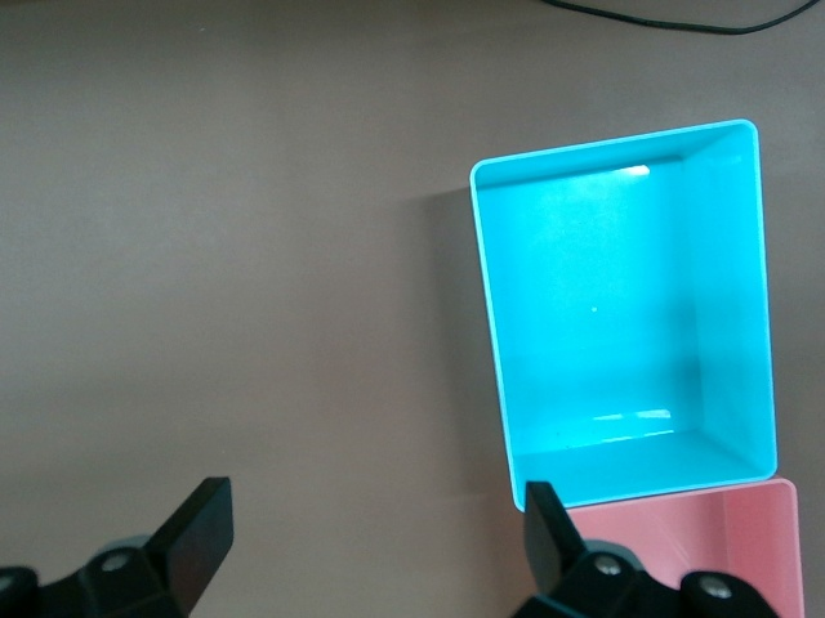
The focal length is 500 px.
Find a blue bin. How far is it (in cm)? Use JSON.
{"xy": [623, 245], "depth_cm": 53.1}
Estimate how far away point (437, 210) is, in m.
0.526
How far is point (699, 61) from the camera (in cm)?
50.7
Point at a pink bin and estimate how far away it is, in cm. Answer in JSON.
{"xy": [740, 528], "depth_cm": 54.0}
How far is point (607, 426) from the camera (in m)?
0.556
